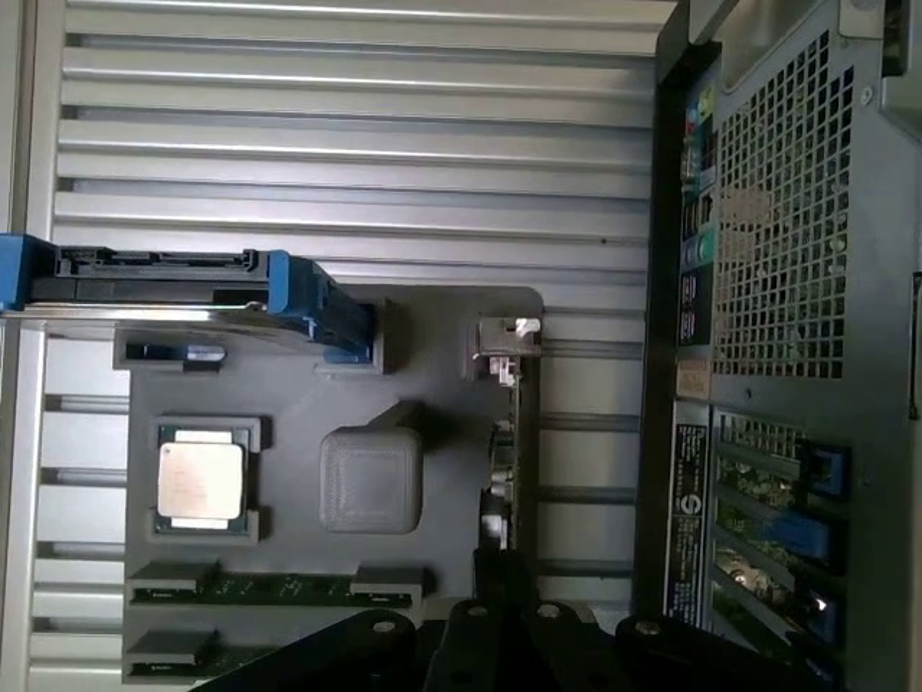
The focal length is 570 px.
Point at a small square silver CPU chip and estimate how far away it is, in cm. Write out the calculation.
Location: (199, 476)
Edges: (200, 441), (200, 528)
Apparent size = 528 - 441 = 87 px
True size ≈ 4.3 cm
Distance = focal length × true size / apparent size = 570 × 4.3 / 87 = 28.2 cm
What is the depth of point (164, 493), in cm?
27.9
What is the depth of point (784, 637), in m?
0.20
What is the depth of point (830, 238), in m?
0.17
